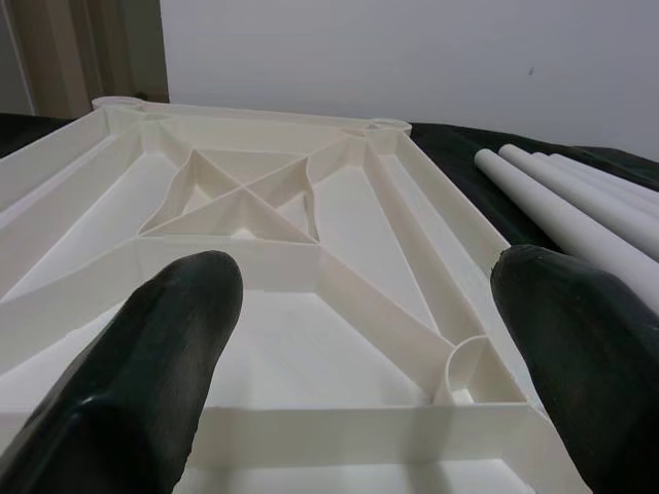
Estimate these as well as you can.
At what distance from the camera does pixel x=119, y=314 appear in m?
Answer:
Around 0.067 meters.
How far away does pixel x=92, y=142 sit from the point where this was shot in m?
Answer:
Around 0.361 meters.
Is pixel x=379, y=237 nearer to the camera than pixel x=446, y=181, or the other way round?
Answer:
Pixel x=379, y=237.
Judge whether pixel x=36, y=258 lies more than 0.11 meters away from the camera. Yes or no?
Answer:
Yes.
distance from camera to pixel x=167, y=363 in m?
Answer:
Around 0.062 meters.
